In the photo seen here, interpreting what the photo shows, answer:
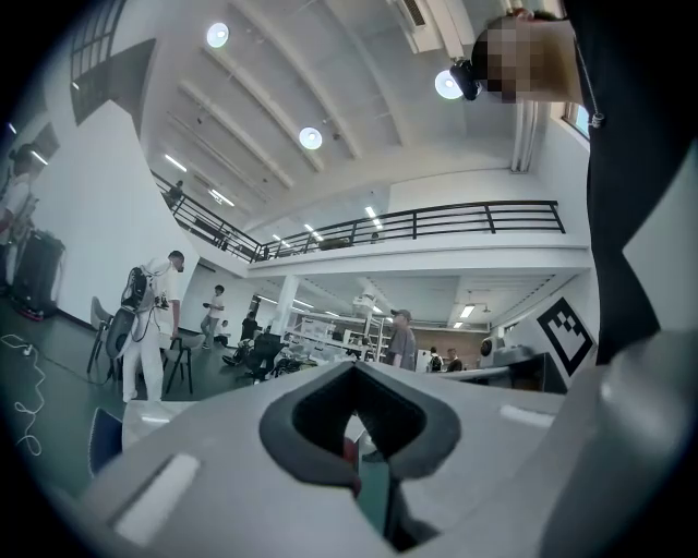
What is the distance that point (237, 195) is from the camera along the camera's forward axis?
19.231 ft

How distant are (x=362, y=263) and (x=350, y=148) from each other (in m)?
3.581

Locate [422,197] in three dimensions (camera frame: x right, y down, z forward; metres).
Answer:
(1.439, -1.698, 2.952)

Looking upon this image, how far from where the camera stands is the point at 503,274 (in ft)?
5.718

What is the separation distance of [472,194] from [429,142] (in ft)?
6.735

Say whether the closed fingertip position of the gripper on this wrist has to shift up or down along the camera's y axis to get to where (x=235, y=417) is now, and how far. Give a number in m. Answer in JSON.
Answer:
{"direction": "down", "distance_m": 0.021}

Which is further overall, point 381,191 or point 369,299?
point 381,191

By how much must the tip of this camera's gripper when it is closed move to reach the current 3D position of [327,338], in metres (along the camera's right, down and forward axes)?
(-0.395, 0.890, 2.543)

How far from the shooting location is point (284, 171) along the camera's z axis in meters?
4.961

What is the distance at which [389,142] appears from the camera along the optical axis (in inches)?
143.52

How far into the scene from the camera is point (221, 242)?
4257mm

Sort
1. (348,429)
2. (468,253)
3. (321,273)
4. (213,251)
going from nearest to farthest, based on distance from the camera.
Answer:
1. (348,429)
2. (468,253)
3. (321,273)
4. (213,251)

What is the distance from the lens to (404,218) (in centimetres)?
291.6

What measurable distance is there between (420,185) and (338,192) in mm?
2144

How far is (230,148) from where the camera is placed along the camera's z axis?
3868 mm

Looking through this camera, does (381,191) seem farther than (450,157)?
Yes

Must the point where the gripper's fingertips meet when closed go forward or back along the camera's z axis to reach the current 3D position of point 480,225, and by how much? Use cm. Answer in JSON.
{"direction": "forward", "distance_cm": 201.4}

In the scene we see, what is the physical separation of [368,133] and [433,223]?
3.306 metres

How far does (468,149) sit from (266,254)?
20.610ft

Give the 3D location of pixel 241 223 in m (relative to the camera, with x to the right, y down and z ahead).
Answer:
(-5.285, -2.816, 6.884)

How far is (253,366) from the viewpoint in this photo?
89.60 inches

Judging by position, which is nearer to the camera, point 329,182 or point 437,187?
point 437,187

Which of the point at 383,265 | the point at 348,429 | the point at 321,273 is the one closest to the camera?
the point at 348,429

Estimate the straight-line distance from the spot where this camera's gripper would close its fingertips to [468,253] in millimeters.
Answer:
2395

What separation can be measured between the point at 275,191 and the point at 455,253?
656.8 cm

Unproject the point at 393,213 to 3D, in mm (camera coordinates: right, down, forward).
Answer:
(815, -1337, 2998)

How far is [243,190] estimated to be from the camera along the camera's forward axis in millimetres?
5610
